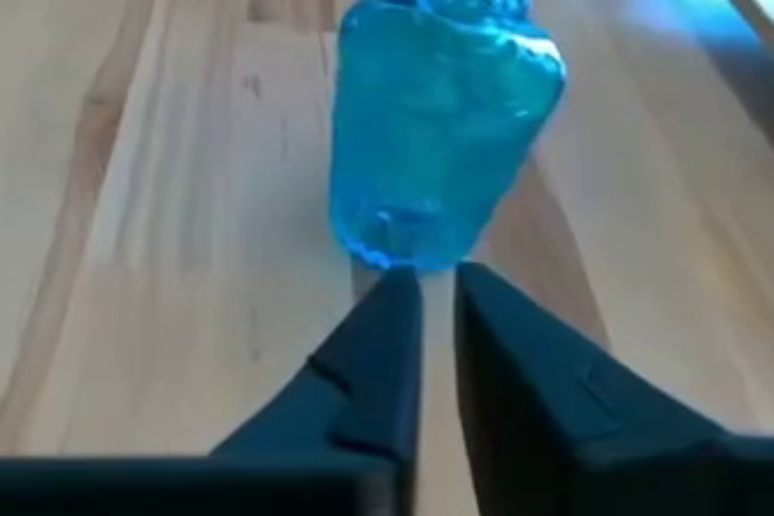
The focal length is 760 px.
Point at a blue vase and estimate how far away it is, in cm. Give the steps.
Pixel: (452, 75)
Endpoints: (336, 107), (547, 118)
Span in pixels = sqrt((547 - 336)^2 + (118 - 107)^2) = 211 px
Real span ≈ 6.2 cm
Distance from the camera = focal length * real span / span in pixels = 760 * 6.2 / 211 = 22.3 cm
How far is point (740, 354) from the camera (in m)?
0.260
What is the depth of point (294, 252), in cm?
25.9
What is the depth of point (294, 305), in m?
0.242
